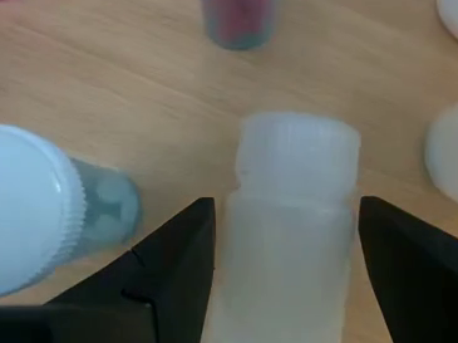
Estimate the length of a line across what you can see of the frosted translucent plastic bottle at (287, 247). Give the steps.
Real span: about 3.4 cm
Endpoints: (224, 238), (351, 257)
Apparent span = sqrt((351 - 224)^2 + (257 - 238)^2) = 128 px
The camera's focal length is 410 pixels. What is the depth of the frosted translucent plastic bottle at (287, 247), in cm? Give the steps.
Depth = focal length * real span / apparent span = 410 * 3.4 / 128 = 10.9 cm
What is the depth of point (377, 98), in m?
0.132
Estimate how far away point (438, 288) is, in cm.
6.9
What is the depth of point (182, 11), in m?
0.132
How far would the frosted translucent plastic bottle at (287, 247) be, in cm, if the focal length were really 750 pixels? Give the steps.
Depth = focal length * real span / apparent span = 750 * 3.4 / 128 = 19.9 cm
